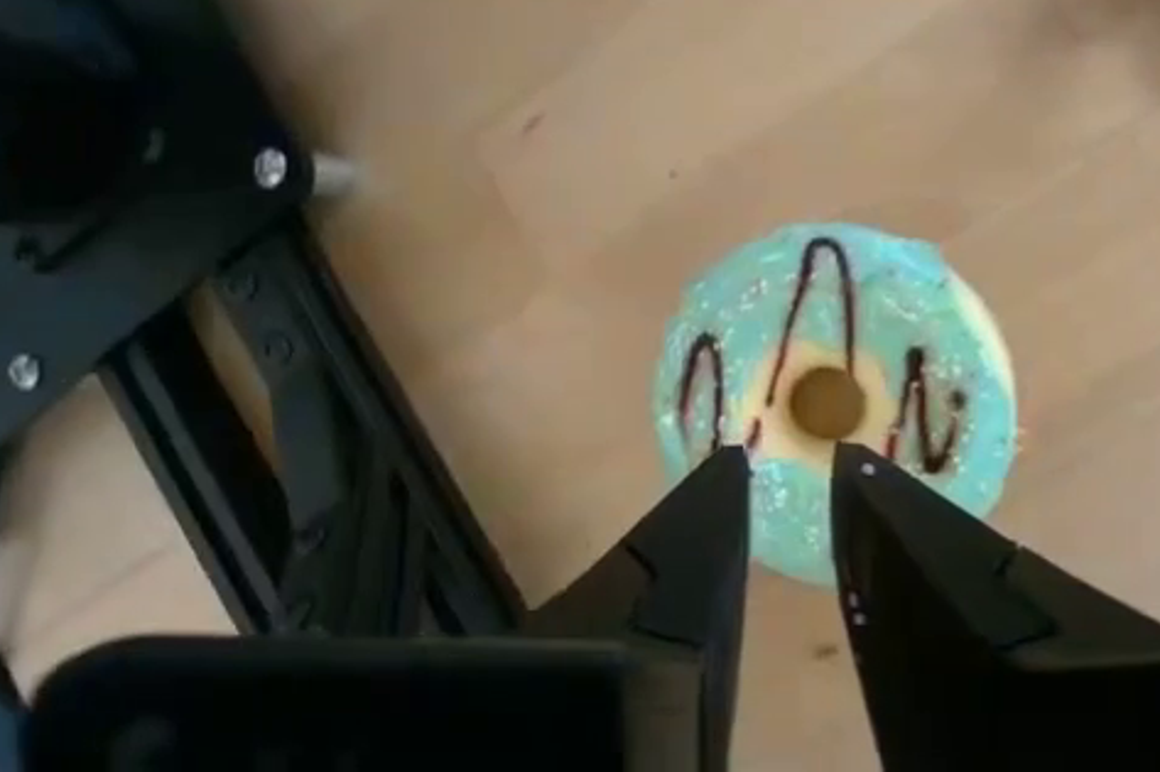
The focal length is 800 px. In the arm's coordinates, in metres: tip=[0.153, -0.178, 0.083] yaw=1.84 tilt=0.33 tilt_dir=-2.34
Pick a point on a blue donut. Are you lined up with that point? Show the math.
Blue donut: at (862, 327)
Going straight down, the gripper lands at: (797, 388)
Offset right in the picture ~ 0.015 m
Offset up in the picture ~ 0.018 m
Picture right, in the arm's axes = (cos(yaw), sin(yaw)) = (cos(1.84), sin(1.84)) = (-0.266, 0.964)
Picture up, in the arm's axes = (-sin(yaw), cos(yaw)) = (-0.964, -0.266)
Move = offset right * picture right + offset up * picture up = 0.015 * (-0.266, 0.964) + 0.018 * (-0.964, -0.266) = (-0.021, 0.010) m
New position = tip + move = (0.153, -0.178) + (-0.021, 0.010) = (0.132, -0.168) m
Length of the move = sqrt((-0.021)**2 + 0.010**2) = 0.023 m
Lined up (within 0.02 m)? 0.023 >= 0.02, so no
